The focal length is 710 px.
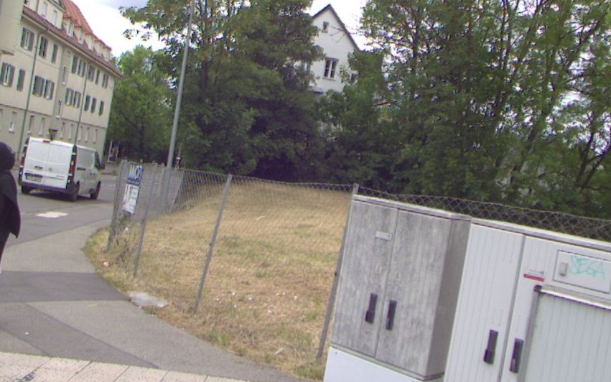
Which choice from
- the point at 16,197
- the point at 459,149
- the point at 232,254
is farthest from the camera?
the point at 459,149

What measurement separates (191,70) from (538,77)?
1624 centimetres

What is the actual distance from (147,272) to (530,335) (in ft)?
21.1

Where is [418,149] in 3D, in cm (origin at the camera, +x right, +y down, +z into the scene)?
(465, -164, 2970)

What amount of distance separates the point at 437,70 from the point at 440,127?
361 cm

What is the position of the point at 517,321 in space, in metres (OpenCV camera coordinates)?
(1.26, 0.75, 4.30)

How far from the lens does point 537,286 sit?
4.26 meters

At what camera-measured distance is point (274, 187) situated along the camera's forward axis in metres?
29.0

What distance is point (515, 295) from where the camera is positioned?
4.32 m

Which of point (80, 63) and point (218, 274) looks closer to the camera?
point (218, 274)

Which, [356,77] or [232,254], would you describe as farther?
[356,77]

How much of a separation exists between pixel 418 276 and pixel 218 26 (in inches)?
895

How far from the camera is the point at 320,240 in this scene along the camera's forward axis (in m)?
14.4

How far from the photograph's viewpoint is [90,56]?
66.1 m

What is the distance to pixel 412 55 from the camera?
117ft

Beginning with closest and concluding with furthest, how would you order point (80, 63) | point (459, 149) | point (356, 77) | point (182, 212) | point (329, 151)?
point (182, 212), point (459, 149), point (329, 151), point (356, 77), point (80, 63)

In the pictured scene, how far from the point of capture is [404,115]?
3209cm

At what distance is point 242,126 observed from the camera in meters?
27.0

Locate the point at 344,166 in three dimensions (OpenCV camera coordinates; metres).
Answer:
(1.84, -1.14, 34.40)

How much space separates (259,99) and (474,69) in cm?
899

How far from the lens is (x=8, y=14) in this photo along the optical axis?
18.9ft

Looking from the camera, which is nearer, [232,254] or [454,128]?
[232,254]

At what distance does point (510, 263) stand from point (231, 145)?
23.3 meters
